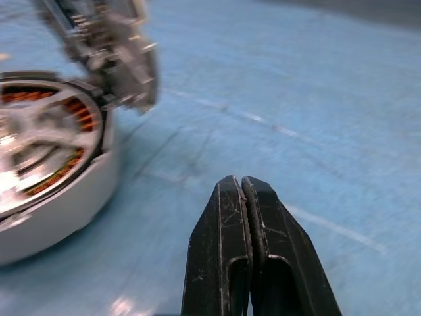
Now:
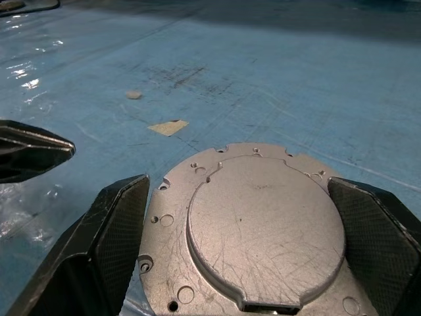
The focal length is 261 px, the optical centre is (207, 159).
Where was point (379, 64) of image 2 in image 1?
[220, 13]
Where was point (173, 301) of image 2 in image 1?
out of view
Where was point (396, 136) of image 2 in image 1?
[210, 68]
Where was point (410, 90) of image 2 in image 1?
[235, 34]
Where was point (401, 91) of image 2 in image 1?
[228, 35]
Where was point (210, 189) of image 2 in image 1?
out of view
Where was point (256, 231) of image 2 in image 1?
out of view
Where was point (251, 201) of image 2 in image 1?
out of view
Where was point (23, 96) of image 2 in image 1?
out of view
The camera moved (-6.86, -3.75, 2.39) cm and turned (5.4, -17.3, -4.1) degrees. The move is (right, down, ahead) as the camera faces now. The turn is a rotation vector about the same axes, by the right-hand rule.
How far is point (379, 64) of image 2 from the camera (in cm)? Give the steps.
In image 1: (220, 13)
Lens distortion: small
With the camera's turn undone = (220, 13) rotated by (-5.4, 17.3, 4.1) degrees = (310, 39)
Shift in x = 310 − 379 = -69 px
Pixels from centre = 310 − 207 = 103 px
Depth = (focal length × move right − pixels from centre × move ahead) / shift = (261 × (-6.86) − 103 × 2.39) / (-69) = (-1790.46 − 246.17) / (-69) = -2036.63 / (-69) = 29.5 cm
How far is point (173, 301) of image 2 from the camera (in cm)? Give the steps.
In image 1: out of view, so can't triangulate
Depth by eye ≈ 7.3 cm
